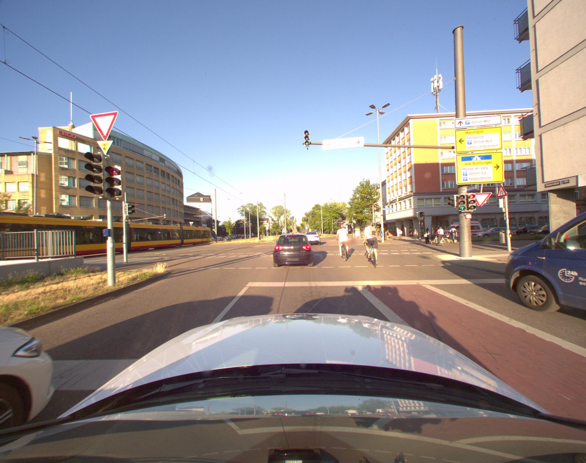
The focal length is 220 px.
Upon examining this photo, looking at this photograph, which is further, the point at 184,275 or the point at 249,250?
the point at 249,250

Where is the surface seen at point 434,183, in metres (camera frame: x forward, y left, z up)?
(40.78, -25.59, 8.59)

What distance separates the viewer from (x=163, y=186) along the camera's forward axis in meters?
63.1

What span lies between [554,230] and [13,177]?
73.9m

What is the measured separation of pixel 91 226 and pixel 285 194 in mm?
39224

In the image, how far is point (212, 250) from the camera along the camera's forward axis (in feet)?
67.1

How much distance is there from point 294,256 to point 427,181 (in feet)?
136

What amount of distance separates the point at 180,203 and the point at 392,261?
258ft

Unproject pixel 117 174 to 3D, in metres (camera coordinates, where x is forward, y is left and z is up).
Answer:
(5.83, 4.77, 1.46)

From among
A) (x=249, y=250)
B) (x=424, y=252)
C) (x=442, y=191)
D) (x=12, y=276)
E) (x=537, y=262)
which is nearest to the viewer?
(x=537, y=262)

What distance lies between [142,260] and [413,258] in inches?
612

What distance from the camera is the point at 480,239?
21821 millimetres

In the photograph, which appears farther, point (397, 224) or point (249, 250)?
point (397, 224)

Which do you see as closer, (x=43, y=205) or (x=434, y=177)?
(x=434, y=177)

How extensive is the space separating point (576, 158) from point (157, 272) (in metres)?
18.3

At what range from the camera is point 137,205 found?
53.4 meters

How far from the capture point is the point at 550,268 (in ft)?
12.6

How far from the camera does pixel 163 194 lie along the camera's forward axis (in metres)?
62.8

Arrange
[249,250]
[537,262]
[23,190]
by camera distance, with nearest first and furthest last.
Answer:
[537,262], [249,250], [23,190]

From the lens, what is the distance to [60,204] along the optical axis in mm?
40113

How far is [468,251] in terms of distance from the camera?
13861mm

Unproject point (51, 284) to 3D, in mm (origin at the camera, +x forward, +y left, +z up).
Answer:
(6924, 7743, -1704)

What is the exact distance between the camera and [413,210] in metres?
40.9
